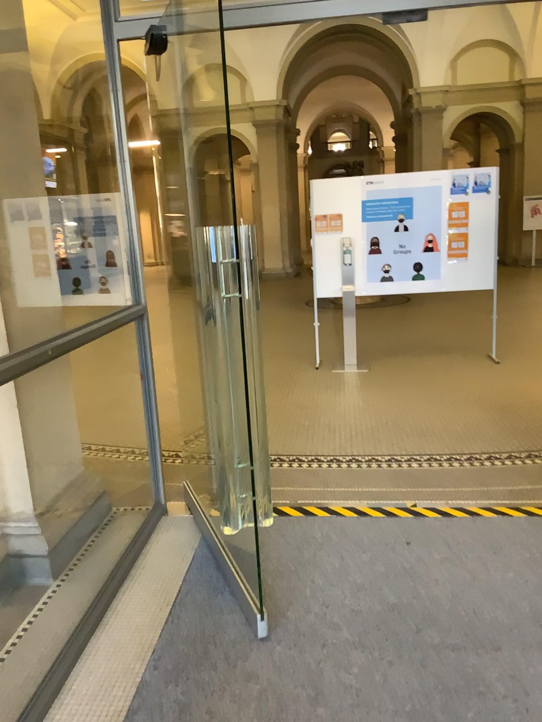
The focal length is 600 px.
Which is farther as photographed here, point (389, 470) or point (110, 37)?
point (389, 470)

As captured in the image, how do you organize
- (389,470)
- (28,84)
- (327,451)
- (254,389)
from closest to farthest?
(254,389) < (28,84) < (389,470) < (327,451)

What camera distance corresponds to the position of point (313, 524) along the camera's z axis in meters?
3.07

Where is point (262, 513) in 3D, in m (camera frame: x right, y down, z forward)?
(-0.03, 0.67, 2.50)

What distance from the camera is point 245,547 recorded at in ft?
8.82

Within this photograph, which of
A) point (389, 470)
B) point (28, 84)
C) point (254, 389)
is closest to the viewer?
point (254, 389)

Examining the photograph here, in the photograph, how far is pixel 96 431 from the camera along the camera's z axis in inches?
178

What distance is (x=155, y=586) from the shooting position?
2.60 meters

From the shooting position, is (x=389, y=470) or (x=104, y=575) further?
(x=389, y=470)

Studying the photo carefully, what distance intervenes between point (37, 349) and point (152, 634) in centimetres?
117

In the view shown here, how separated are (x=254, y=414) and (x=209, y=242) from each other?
2.10 ft

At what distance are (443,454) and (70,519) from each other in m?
2.29

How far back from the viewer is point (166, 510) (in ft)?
10.7

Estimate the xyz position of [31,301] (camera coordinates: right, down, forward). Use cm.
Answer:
(-111, -24, 279)

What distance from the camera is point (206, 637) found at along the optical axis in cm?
226

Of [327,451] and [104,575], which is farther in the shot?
[327,451]

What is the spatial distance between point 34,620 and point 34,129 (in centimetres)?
214

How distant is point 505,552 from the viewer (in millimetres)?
2725

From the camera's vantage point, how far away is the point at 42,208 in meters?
2.81

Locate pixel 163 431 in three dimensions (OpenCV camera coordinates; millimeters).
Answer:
(-601, 445, 3395)

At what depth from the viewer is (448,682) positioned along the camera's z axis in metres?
1.98

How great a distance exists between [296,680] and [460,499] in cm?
156

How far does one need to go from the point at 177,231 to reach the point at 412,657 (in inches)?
89.4
